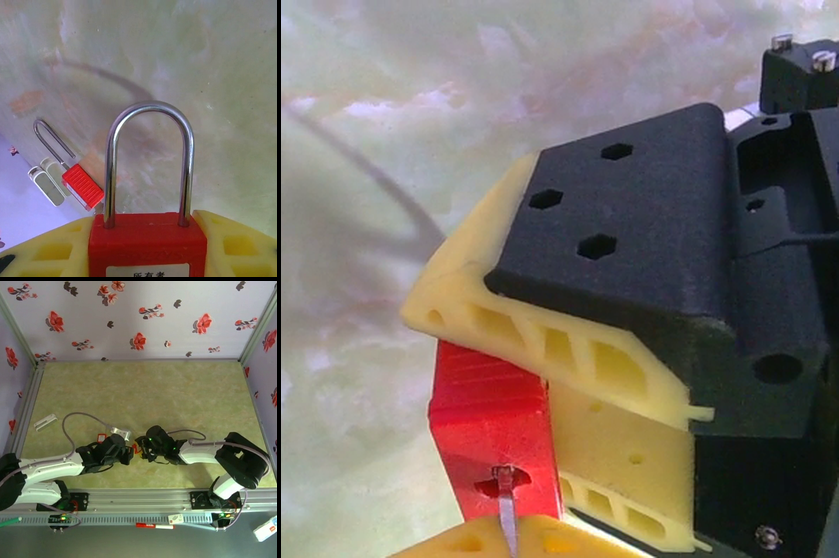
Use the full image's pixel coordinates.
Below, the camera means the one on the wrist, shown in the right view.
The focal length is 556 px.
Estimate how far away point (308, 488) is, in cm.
14.5
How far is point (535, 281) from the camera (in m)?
0.081
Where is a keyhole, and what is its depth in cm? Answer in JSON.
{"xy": [500, 482], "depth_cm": 9.9}
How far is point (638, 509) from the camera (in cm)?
11.6
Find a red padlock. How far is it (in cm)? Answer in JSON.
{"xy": [489, 437], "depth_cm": 9.6}
